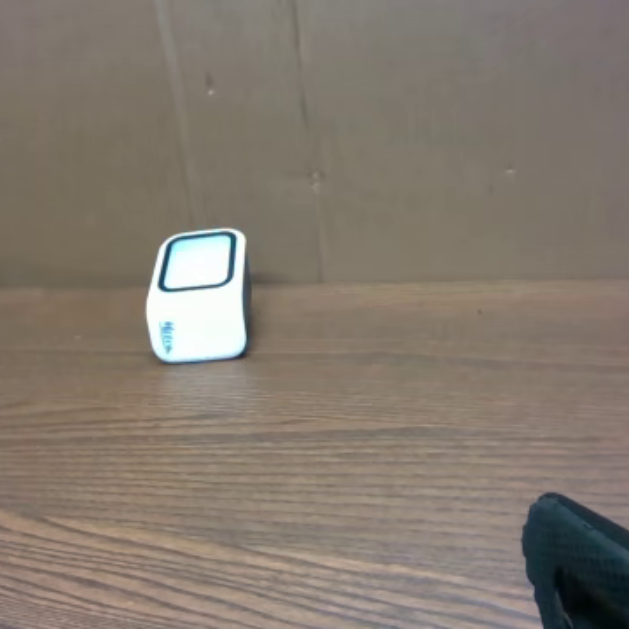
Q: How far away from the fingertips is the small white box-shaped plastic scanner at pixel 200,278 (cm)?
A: 44.1 centimetres
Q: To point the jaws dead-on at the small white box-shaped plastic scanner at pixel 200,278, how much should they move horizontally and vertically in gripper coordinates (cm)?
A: left by 5.4 centimetres, down by 12.0 centimetres
